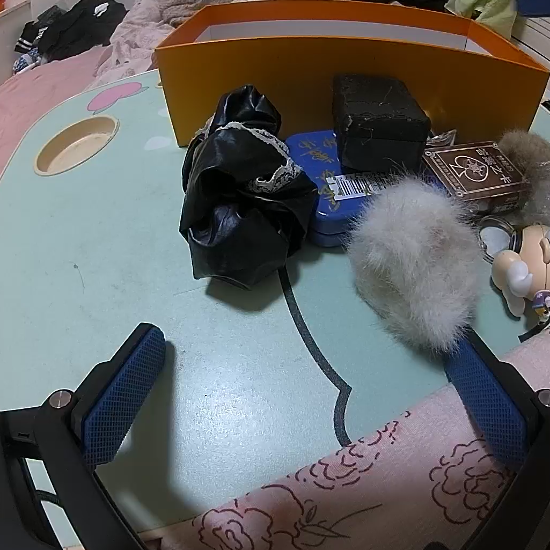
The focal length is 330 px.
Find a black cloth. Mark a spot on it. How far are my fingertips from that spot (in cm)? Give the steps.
Where the fingertips would meet: at (299, 317), depth ≈ 13.1 cm
Black cloth: at (243, 231), depth ≈ 10.9 cm
Ahead = object depth − fingertip depth = 10.9 − 13.1 = -2.2 cm
Right of the fingertips ≈ -1.9 cm
Down from the fingertips ≈ -3.5 cm
Straight-line distance = √(ahead² + right² + down²) = √((-2.2)² + (-1.9)² + (-3.5)²) = 4.5 cm
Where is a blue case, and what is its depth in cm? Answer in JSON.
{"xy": [311, 151], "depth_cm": 15.4}
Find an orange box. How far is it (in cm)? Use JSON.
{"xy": [469, 78], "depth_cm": 15.2}
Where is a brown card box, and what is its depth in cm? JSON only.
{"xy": [475, 173], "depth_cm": 14.9}
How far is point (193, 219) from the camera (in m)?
0.11
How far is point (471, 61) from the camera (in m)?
0.14
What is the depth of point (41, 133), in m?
0.22
